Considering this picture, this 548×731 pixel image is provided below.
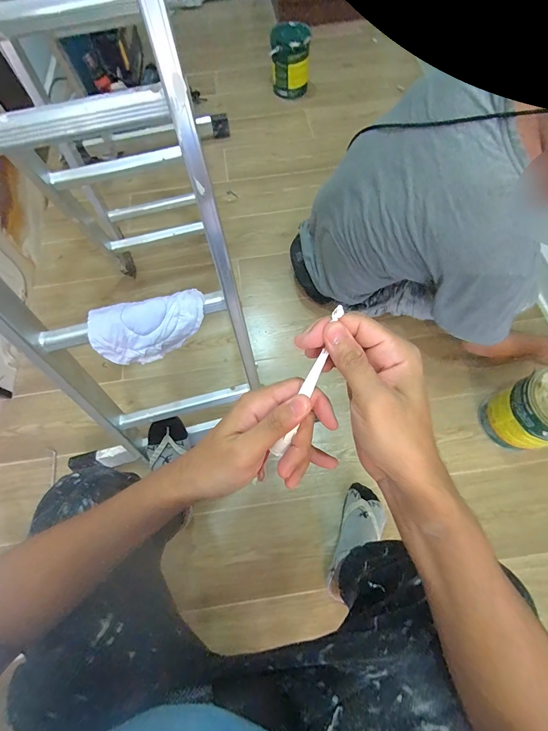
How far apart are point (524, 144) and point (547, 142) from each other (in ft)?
0.094

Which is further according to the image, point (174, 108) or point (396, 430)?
point (174, 108)

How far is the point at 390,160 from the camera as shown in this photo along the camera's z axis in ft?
2.047

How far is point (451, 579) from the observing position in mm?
232

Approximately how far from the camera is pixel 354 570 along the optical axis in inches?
22.94

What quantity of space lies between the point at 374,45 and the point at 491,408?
1770 mm

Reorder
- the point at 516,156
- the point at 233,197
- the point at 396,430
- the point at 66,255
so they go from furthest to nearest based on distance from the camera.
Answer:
the point at 233,197, the point at 66,255, the point at 516,156, the point at 396,430

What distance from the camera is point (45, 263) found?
1.128 m

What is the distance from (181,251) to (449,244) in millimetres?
844

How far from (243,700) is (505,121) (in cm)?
88.7

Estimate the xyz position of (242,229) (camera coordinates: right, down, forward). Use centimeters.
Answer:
(-11.9, -51.3, 122.4)

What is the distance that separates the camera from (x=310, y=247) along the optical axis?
3.211 ft

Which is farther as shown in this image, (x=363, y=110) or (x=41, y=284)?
(x=363, y=110)

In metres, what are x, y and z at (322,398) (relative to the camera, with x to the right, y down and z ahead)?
(0.039, 0.026, 0.259)

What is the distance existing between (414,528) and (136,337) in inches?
18.01

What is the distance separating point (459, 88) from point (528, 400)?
619mm

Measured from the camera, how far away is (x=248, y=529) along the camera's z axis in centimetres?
78.8

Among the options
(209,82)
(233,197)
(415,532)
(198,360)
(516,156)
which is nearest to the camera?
(415,532)

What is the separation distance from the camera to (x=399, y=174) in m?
0.619

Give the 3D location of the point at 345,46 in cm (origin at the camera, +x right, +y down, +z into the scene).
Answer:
(35.5, -157.9, 160.3)

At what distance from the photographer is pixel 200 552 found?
767mm

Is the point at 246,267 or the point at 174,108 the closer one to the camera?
the point at 174,108

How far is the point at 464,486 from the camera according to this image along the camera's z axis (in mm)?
822
